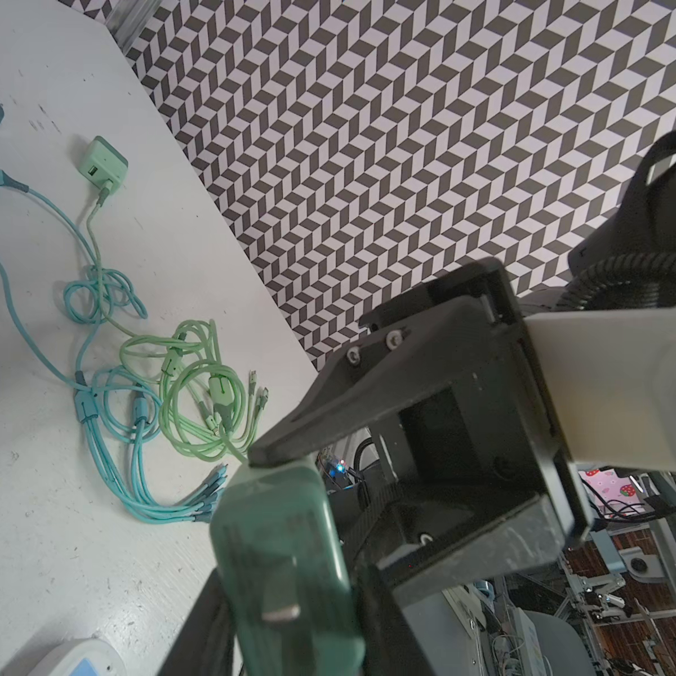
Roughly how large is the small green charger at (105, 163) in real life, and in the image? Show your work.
Physical size ≈ 4.8 cm
Edges: (91, 182), (116, 150)
Size in pixels = √((116 − 91)² + (182 − 150)²) = 41 px
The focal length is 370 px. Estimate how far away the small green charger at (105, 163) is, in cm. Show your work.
Distance = focal length × physical size ÷ size in pixels = 370 × 4.8 ÷ 41 = 43.3 cm
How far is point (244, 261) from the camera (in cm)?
67.9
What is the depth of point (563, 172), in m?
0.569
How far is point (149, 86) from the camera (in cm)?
68.9
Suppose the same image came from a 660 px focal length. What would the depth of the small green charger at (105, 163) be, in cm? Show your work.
Distance = focal length × physical size ÷ size in pixels = 660 × 4.8 ÷ 41 = 77.3 cm
